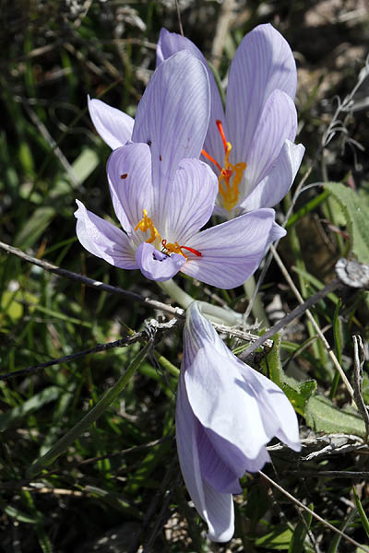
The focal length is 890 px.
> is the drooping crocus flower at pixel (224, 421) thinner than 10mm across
no
